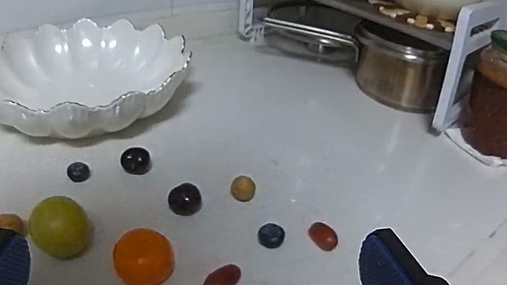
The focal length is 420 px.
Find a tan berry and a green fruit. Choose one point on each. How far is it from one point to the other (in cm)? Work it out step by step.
Tan berry: at (243, 188), depth ≈ 36.9 cm
Green fruit: at (60, 226), depth ≈ 28.9 cm
Offset in the image plane ≈ 14.4 cm
Depth offset = 36.9 - 28.9 = 8.0 cm
Straight-line distance = sqrt(offset in the image plane^2 + depth offset^2) = sqrt(14.4^2 + 8.0^2) = 16.5 cm
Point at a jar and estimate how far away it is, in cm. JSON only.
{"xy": [502, 96], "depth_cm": 38.7}
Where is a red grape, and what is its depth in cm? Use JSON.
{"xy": [221, 281], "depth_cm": 28.1}
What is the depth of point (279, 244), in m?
0.321
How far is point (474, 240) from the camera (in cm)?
31.5
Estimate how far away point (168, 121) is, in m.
0.500
